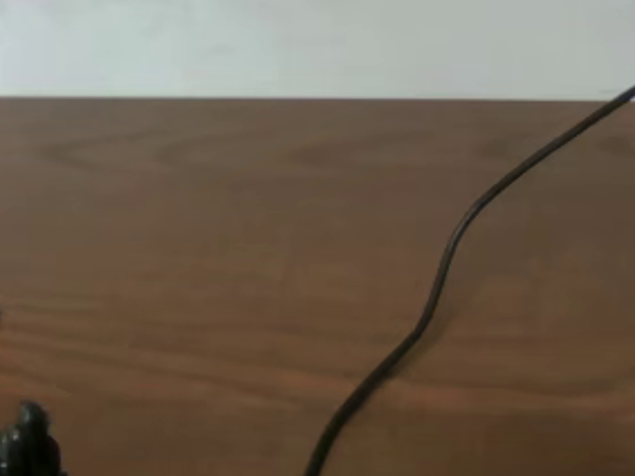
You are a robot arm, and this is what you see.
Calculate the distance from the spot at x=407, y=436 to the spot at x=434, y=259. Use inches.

5in.

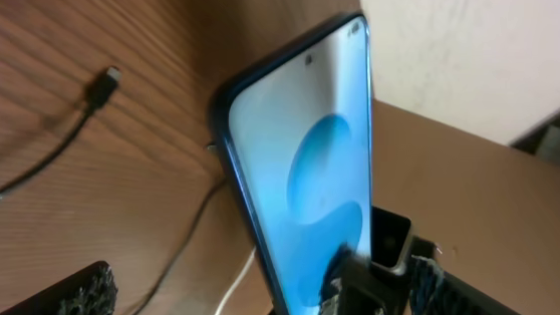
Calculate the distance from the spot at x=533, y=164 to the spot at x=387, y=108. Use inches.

15in.

